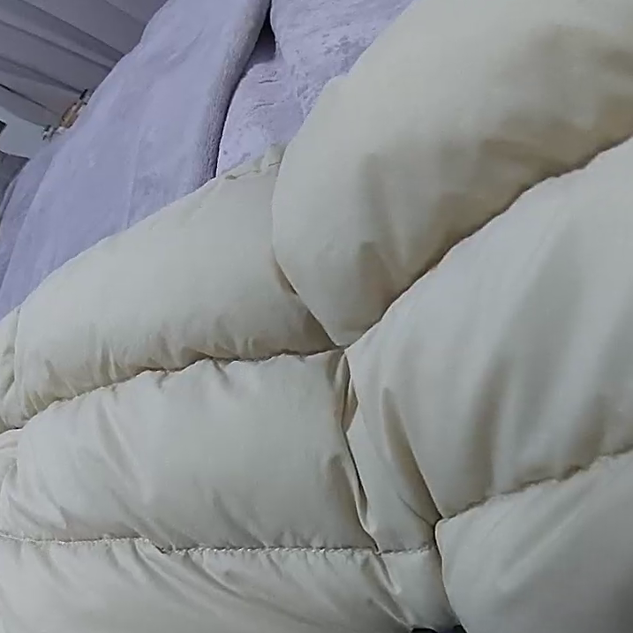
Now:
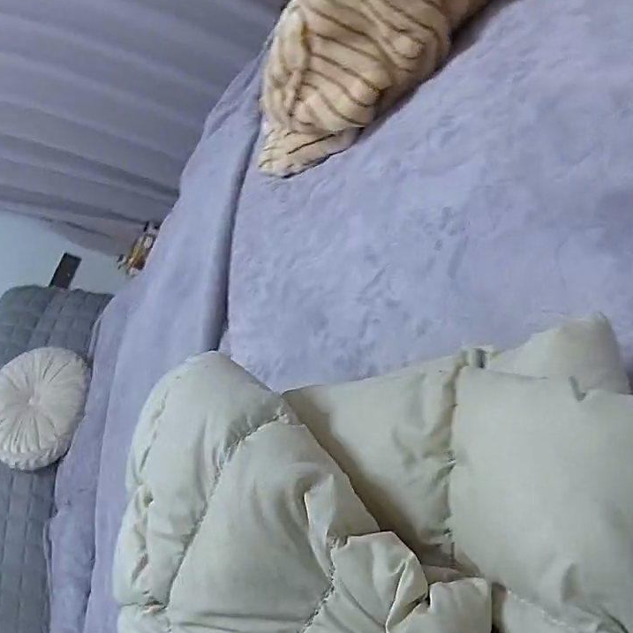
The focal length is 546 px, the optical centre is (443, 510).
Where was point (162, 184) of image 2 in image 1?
[112, 48]
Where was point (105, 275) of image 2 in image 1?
[28, 142]
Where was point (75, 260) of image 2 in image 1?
out of view
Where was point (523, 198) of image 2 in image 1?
out of view
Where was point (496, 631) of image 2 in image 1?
moved
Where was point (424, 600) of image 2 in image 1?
moved
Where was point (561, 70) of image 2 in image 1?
out of view
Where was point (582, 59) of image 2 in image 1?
out of view
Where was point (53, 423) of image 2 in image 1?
out of view
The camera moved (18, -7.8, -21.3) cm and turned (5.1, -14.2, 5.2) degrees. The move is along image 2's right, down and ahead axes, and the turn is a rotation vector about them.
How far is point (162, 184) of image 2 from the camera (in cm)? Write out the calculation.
Same point in image 1: (112, 48)
Lens distortion: too large to triangulate
Depth by eye ~ 162.9 cm
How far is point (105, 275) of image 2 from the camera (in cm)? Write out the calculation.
Same point in image 1: (28, 142)
Lens distortion: too large to triangulate
Depth by eye ~ 187.9 cm
